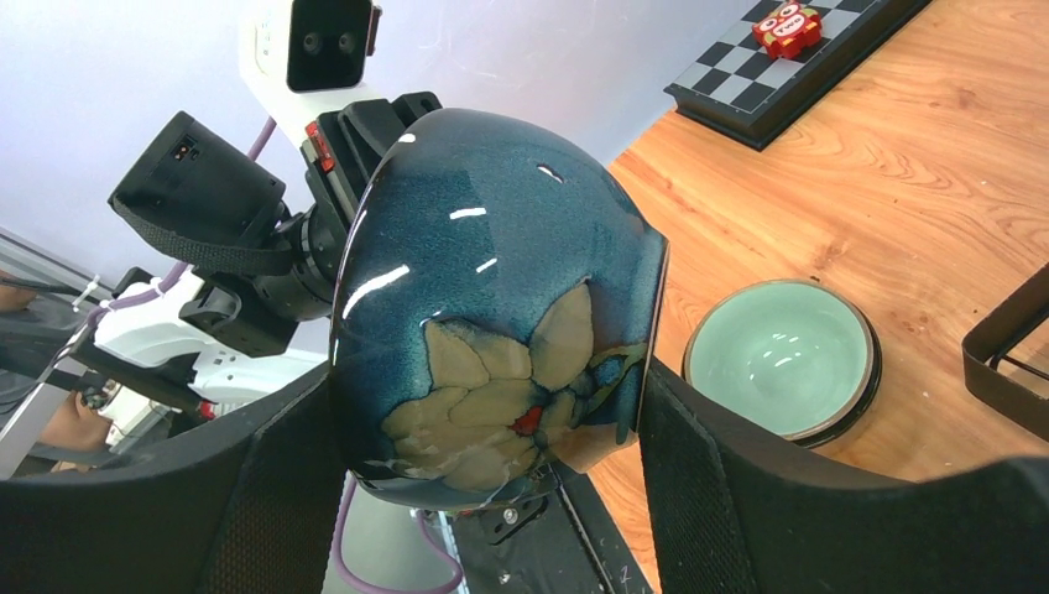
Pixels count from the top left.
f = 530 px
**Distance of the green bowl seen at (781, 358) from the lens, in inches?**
The camera is 15.5 in from the green bowl seen at (781, 358).

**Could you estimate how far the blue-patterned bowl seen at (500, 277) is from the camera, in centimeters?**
Approximately 11.5 cm.

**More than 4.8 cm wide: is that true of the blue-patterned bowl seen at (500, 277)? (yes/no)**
yes

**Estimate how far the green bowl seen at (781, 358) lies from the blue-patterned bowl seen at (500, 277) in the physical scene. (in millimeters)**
Best guess: 346 mm.

